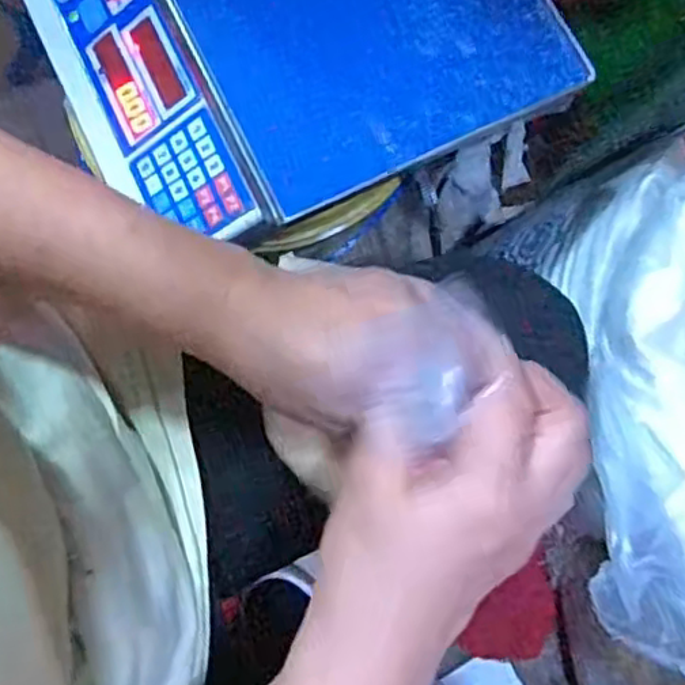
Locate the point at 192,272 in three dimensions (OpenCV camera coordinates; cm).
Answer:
(-6.5, -3.1, 32.8)

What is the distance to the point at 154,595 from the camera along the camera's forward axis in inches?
14.51

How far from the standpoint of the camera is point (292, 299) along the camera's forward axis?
33.5cm

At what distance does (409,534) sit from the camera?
28.6 cm

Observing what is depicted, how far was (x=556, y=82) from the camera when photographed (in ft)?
1.616

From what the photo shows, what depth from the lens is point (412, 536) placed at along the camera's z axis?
0.285 m

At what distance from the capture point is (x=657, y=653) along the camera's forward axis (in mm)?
485

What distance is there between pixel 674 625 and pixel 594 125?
0.379m

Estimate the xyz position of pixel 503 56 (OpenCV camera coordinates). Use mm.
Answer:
(101, -185, 492)

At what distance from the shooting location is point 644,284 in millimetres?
494

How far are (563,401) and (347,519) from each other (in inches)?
3.60

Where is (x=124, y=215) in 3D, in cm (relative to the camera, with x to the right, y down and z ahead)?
(-9.6, -5.6, 32.6)

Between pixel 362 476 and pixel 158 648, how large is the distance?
0.486ft

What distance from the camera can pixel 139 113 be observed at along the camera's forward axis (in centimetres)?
51.6

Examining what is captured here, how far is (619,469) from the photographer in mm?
502
